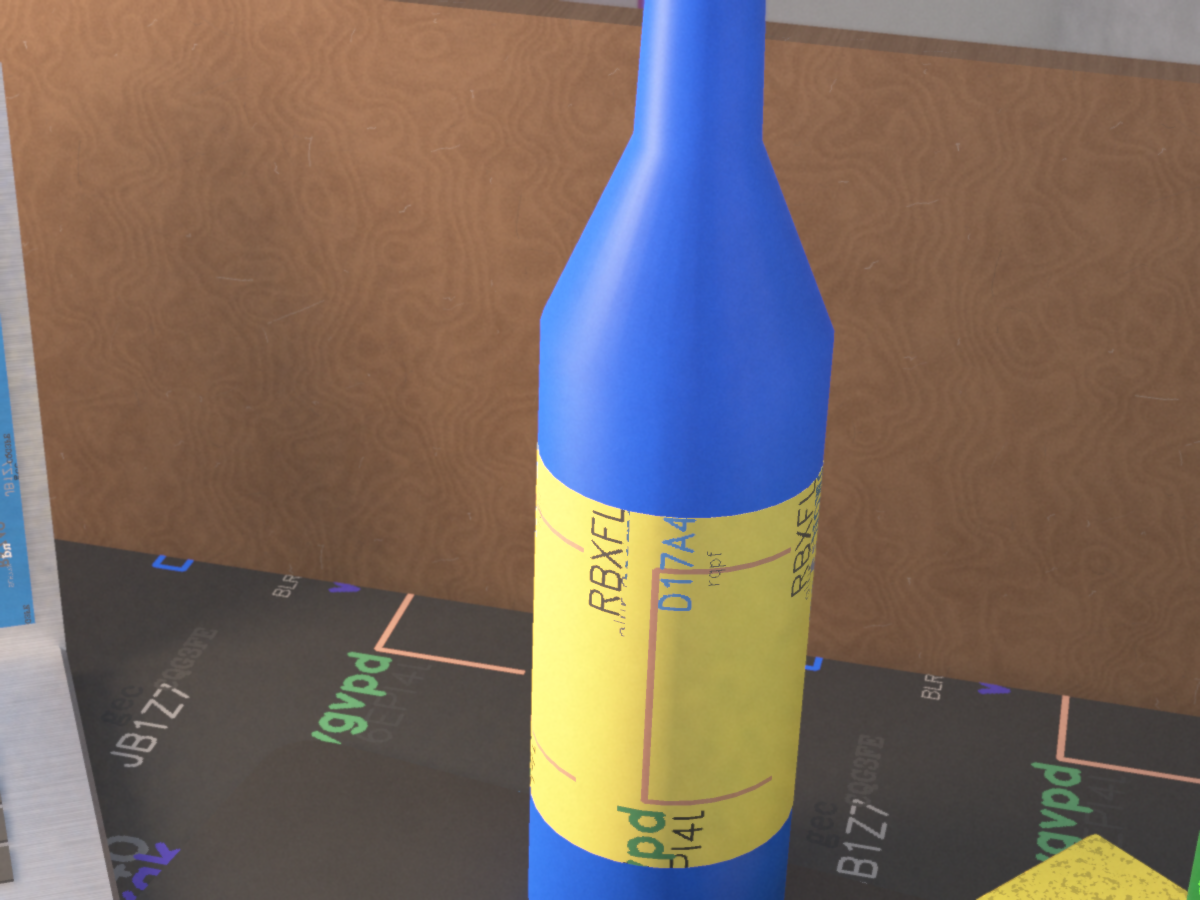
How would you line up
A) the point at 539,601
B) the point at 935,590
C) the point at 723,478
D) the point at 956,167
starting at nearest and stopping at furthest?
the point at 723,478, the point at 539,601, the point at 956,167, the point at 935,590

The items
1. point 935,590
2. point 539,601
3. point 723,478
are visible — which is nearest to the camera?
point 723,478

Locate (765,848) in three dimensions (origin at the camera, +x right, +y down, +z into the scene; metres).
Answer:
(0.046, 0.111, 0.623)

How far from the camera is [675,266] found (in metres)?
0.541

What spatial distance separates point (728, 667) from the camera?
58.3cm

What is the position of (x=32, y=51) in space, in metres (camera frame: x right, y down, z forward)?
(-0.200, -0.140, 0.785)

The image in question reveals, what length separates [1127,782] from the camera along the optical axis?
725mm

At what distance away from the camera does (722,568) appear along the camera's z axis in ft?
1.864

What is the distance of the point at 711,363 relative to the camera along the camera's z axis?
54.3 cm

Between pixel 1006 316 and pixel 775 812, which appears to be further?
pixel 1006 316

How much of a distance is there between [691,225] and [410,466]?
30.6cm

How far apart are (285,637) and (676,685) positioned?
242 millimetres

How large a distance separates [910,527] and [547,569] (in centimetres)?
23.2

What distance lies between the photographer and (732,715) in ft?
1.940

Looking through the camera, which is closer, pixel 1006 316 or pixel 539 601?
pixel 539 601

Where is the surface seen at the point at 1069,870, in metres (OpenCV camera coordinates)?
(0.133, 0.119, 0.633)

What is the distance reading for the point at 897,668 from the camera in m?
0.815

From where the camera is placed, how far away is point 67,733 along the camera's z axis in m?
0.705

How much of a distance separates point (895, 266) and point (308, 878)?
0.909ft

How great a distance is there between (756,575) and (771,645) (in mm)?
25

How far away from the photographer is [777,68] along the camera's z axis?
724 millimetres

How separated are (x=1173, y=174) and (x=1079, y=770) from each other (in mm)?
196
